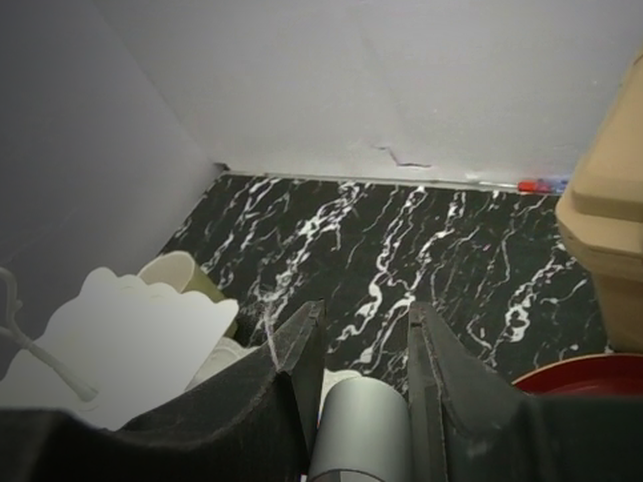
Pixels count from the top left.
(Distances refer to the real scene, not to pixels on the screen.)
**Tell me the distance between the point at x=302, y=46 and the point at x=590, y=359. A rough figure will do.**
~50 centimeters.

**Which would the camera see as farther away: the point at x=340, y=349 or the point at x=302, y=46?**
The point at x=302, y=46.

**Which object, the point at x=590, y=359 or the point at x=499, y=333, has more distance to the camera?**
The point at x=499, y=333.

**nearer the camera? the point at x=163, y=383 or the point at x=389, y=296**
The point at x=163, y=383.

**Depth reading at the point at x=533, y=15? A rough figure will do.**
~54 centimeters.

